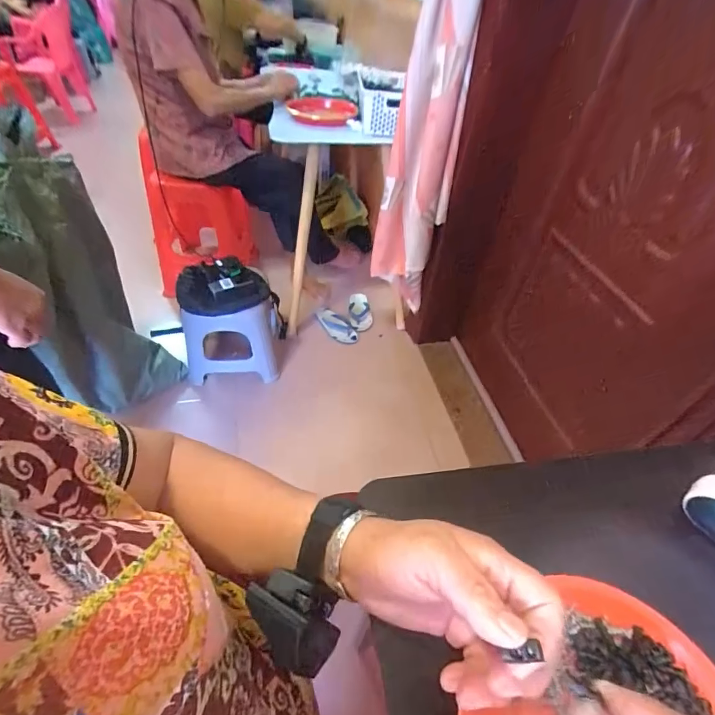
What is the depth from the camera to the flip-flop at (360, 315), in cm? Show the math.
Opposite edges: (355, 293), (364, 331)
Real span across the view ≈ 16.3 cm
Span in pixels = √((364 − 355)² + (331 − 293)²) = 39 px
Focal length ≈ 400 px
Distance from the camera = focal length × real span / span in pixels = 400 × 16.3 / 39 = 167.2 cm
